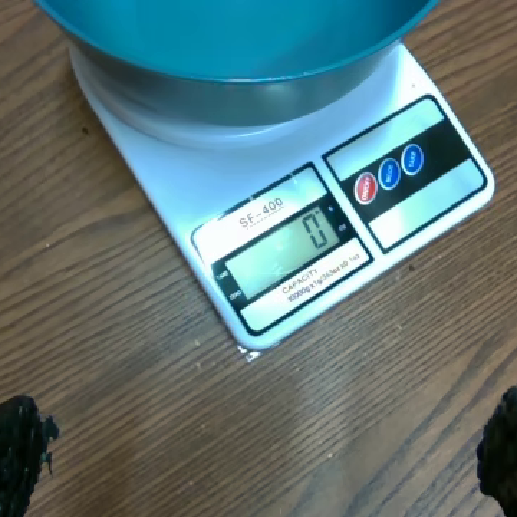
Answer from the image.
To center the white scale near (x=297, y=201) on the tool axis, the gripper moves 0.5 in right and 0.0 in up.
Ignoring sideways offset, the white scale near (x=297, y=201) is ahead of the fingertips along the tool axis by 5.4 in.
